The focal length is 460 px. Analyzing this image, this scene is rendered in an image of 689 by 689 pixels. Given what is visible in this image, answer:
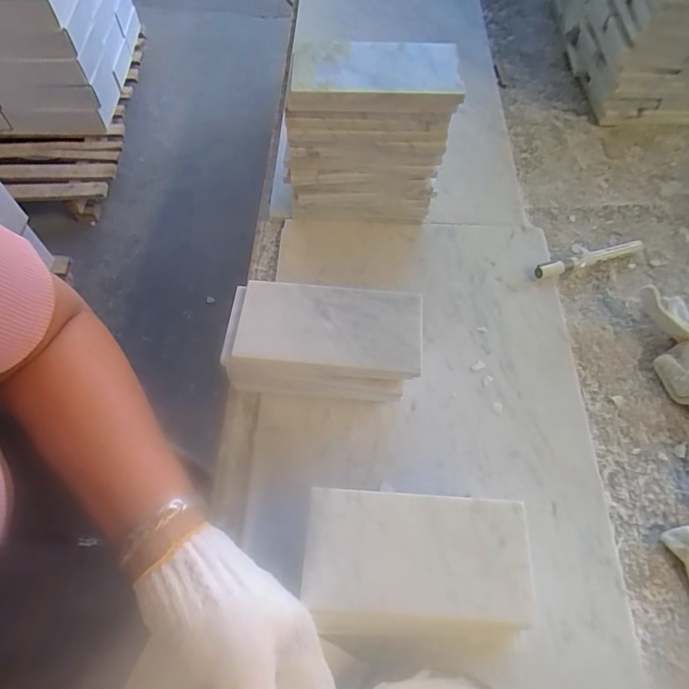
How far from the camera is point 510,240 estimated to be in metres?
0.530

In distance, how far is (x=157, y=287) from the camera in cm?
133.6

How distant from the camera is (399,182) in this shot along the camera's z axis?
0.474 metres

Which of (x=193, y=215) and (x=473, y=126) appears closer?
(x=473, y=126)

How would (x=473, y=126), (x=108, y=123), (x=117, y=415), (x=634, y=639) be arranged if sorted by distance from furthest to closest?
(x=108, y=123), (x=473, y=126), (x=634, y=639), (x=117, y=415)

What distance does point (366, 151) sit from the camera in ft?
1.437

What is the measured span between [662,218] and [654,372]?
226mm

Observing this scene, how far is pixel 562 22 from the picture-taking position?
768 mm

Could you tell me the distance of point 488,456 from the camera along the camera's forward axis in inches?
16.19

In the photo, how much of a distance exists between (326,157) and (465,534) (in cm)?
34.7

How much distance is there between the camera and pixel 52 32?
43.85 inches

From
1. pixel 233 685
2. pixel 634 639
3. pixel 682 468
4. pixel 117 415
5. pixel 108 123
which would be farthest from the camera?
pixel 108 123

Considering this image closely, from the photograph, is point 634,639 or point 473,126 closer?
point 634,639

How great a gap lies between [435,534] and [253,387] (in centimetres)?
19.6

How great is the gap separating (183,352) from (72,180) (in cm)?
58.9

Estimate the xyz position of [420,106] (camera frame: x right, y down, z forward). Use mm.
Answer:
(67, -208, 405)

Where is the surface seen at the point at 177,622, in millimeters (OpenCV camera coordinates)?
(-84, 140, 234)

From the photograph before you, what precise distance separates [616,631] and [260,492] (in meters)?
0.296

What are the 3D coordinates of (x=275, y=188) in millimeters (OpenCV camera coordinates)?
(-80, -182, 539)

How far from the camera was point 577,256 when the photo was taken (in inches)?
20.25

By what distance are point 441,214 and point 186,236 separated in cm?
105.9

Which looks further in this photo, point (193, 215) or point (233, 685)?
point (193, 215)

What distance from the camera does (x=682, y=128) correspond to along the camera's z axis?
642mm
